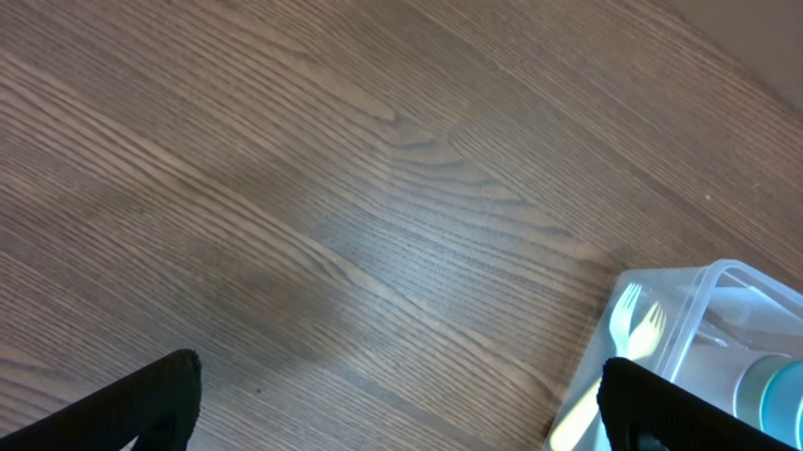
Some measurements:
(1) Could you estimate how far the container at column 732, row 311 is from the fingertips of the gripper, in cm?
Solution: The fingertips are 38.0 cm from the container at column 732, row 311.
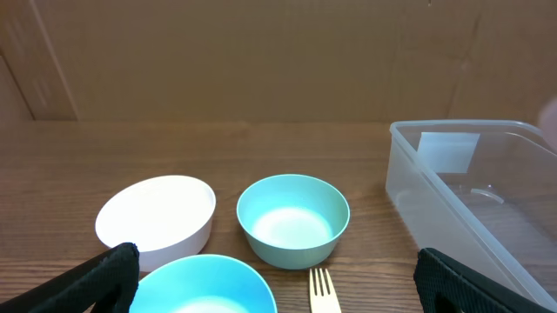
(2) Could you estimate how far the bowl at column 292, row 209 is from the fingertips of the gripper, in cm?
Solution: The fingertips are 26.2 cm from the bowl at column 292, row 209.
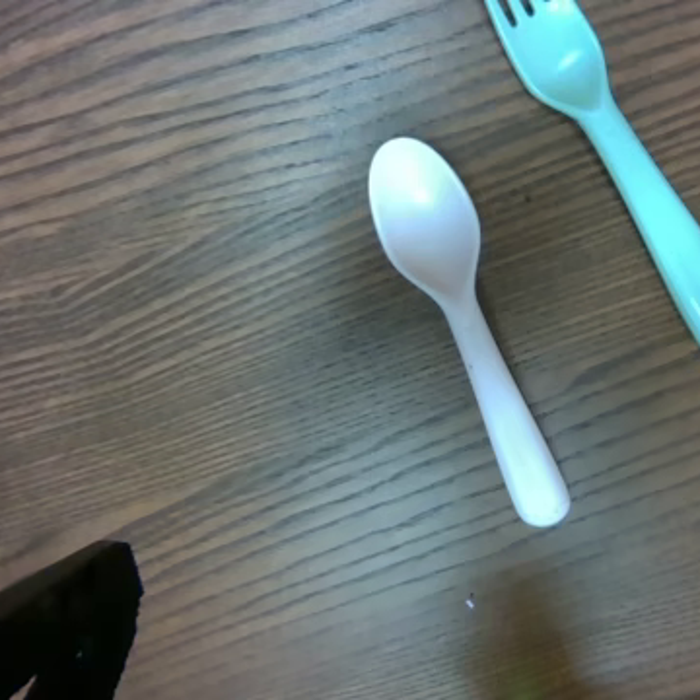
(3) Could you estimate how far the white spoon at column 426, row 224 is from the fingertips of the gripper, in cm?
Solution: The fingertips are 13.1 cm from the white spoon at column 426, row 224.
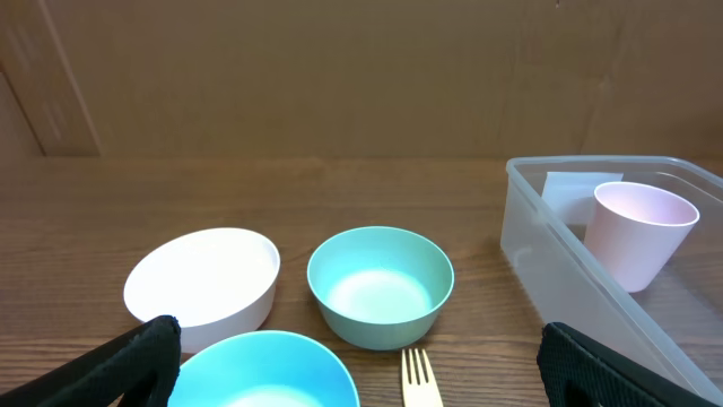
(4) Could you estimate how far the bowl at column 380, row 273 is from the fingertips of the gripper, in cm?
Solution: The fingertips are 26.2 cm from the bowl at column 380, row 273.
